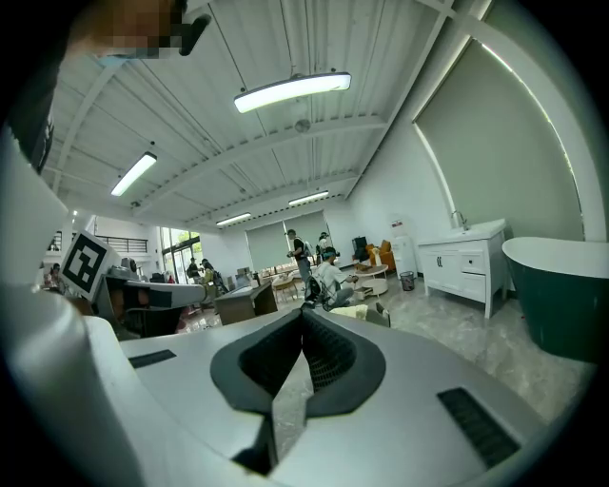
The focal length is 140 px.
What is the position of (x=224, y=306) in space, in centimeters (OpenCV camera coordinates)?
(-91.4, 74.7, 145.1)

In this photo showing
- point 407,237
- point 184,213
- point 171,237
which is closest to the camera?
point 407,237

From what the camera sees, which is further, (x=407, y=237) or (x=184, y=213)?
(x=184, y=213)

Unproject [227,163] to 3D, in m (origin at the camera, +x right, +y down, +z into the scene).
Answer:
(-1.195, -1.239, 1.956)

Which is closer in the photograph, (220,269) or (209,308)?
(209,308)

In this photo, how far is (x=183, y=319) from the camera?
2.966 m

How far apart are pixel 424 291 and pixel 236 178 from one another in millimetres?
4018

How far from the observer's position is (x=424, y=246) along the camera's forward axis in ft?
4.951

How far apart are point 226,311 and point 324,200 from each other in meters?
4.422

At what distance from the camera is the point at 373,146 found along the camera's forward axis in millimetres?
2434

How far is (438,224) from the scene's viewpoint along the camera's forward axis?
1677 millimetres

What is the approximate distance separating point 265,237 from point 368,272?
3.659 meters

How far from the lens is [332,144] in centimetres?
245.1

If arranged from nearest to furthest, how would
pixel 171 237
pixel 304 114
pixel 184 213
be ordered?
pixel 304 114 → pixel 184 213 → pixel 171 237

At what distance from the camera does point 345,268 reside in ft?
15.458

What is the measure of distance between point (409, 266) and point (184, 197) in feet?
16.398

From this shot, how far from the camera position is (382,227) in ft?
11.262

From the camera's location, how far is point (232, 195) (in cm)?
343.7

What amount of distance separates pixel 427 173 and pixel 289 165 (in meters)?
2.539

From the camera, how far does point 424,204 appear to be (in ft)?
6.108

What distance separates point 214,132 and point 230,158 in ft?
1.484

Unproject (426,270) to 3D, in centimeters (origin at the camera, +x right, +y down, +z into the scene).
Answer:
(160.9, 37.9, 153.6)

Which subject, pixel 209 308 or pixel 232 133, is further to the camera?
pixel 209 308
